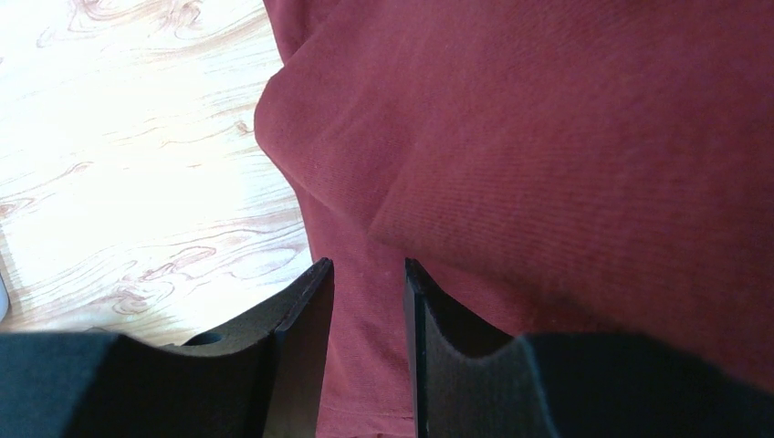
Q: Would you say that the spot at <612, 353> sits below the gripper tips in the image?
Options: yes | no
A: yes
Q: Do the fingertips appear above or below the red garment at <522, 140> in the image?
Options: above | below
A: below
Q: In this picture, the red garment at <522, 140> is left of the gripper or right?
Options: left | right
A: right
